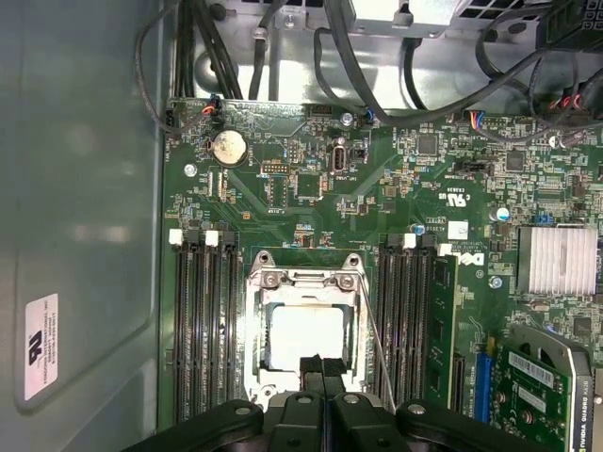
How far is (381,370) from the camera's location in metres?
0.239

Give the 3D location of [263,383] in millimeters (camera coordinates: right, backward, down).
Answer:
(-24, -230, 95)

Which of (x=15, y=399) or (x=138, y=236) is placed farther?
(x=138, y=236)

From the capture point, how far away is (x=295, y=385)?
22.9cm

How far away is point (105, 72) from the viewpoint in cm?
15.4

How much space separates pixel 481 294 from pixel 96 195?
9.00 inches

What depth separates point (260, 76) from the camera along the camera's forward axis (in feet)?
0.807

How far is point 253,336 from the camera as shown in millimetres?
233

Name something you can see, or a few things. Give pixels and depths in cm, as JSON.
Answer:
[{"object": "metal-framed socket", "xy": [259, 325], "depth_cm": 23.1}, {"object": "cpu", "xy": [307, 336], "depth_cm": 22.9}, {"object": "finned heat sink", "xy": [556, 259], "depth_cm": 23.3}]

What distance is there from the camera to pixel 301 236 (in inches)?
9.25

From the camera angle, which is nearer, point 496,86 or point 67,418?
point 67,418

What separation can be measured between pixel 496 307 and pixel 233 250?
0.174 meters

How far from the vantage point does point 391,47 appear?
9.76 inches

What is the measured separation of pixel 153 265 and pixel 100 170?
0.083 metres

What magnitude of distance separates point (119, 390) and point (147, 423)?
6.0 centimetres

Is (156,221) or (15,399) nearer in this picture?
(15,399)

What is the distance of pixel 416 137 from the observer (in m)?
0.237

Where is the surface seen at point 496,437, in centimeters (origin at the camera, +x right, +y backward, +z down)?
(4.9, -9.4, 5.3)
